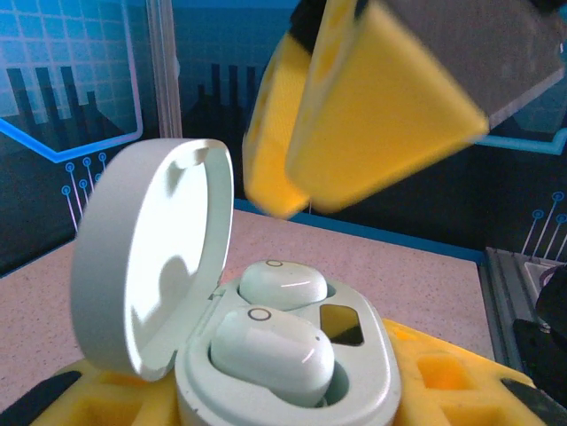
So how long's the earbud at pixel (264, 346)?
2.0 cm

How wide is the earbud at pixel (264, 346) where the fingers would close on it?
1.3 cm

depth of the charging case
6.6 cm

